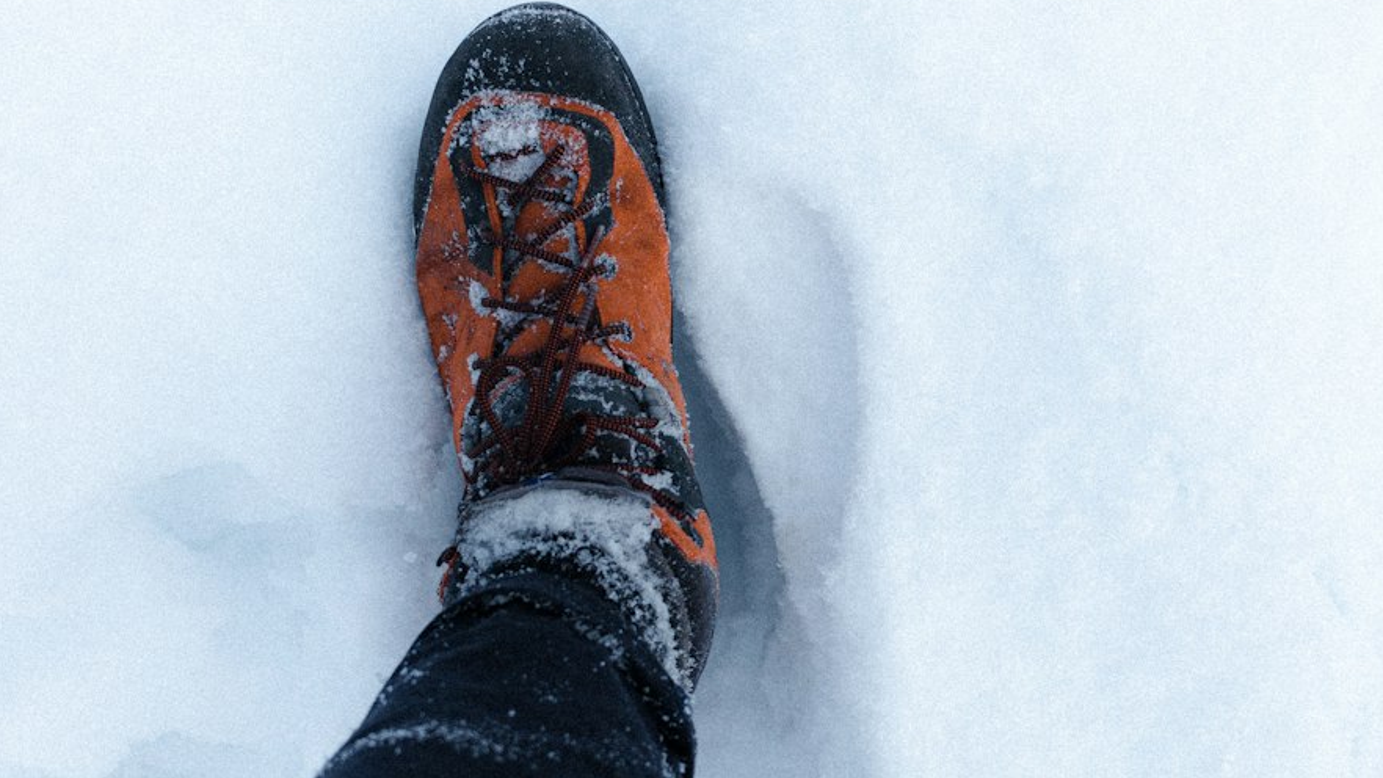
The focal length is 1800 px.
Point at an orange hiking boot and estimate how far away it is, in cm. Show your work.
Pixel: (562, 322)
Opposite edges: (505, 11), (682, 683)
Apparent span = √((682 − 505)² + (683 − 11)²) = 695 px
True span ≈ 29.4 cm
Depth = focal length × true span ÷ apparent span = 1800 × 29.4 ÷ 695 = 76.1 cm
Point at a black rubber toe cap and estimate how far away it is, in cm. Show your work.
Pixel: (538, 72)
Opposite edges: (431, 96), (629, 72)
Apparent span = √((629 − 431)² + (96 − 72)²) = 199 px
True span ≈ 8.4 cm
Depth = focal length × true span ÷ apparent span = 1800 × 8.4 ÷ 199 = 76.0 cm
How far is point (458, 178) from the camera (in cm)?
79.2
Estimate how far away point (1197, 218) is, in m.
0.679
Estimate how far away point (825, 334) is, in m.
0.749
